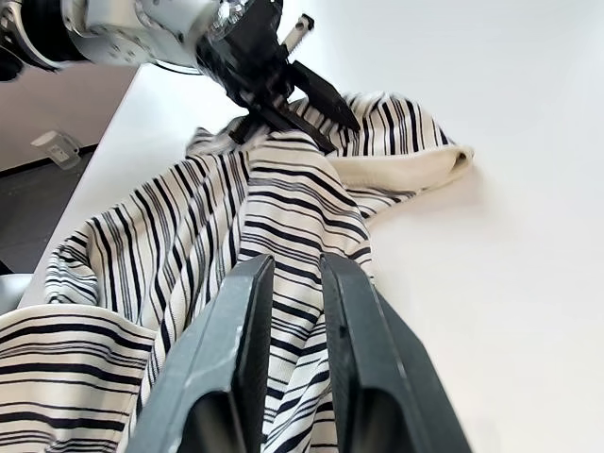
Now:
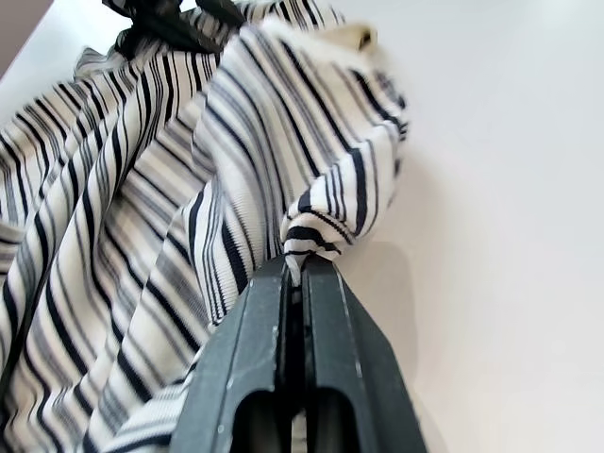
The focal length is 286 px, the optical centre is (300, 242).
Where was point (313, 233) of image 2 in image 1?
moved
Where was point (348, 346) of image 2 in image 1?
on the gripper
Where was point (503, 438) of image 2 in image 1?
out of view
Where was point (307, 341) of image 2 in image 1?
on the gripper
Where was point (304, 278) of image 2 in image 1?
on the gripper
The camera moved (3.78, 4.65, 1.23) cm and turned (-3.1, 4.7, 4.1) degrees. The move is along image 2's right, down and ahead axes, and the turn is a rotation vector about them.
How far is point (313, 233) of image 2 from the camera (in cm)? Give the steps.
Same point in image 1: it moved, so can't triangulate
Depth: about 8.8 cm
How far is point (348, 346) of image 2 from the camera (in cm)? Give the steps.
Same point in image 1: it moves with the camera, so can't triangulate
Depth: about 6.0 cm
